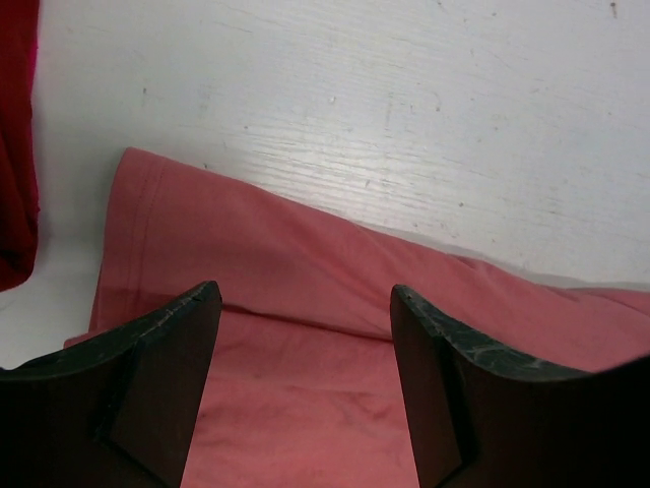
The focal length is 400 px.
Work out how far the pink cloth @ (x=254, y=235) is from the camera's viewpoint. Roughly is fine. Answer: approximately 0.22 m
Work out how far the spot at pixel (x=344, y=76) is from the camera's viewpoint. Roughly is fine. Answer: approximately 0.23 m
Work out how far the spot at pixel (x=502, y=147) is from the camera's viewpoint. Roughly is fine. Answer: approximately 0.26 m
Work out how far the spot at pixel (x=395, y=456) is from the camera's viewpoint. Roughly is fine. Answer: approximately 0.28 m
Work out how far the spot at pixel (x=484, y=427) is from the camera's viewpoint. Roughly is fine. Answer: approximately 0.07 m
Work out how far the spot at pixel (x=168, y=109) is from the camera's viewpoint. Roughly is fine. Answer: approximately 0.22 m
